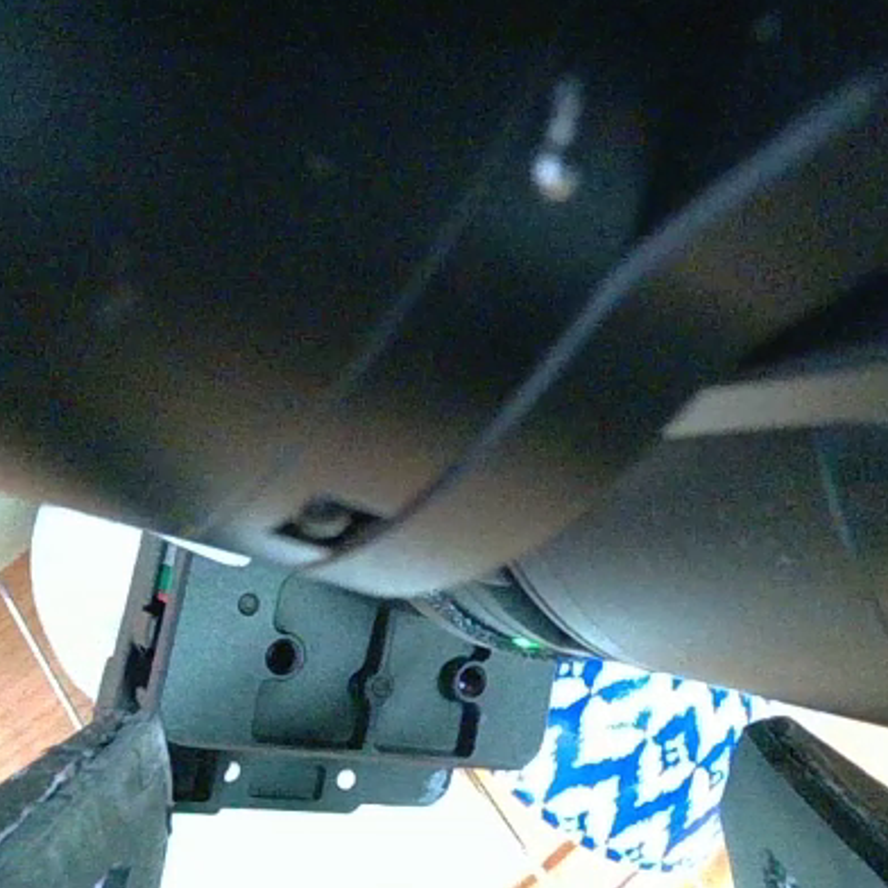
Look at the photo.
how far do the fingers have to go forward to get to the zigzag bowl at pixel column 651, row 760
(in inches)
Approx. 3.1 inches
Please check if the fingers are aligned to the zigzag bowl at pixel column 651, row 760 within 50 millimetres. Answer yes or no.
No
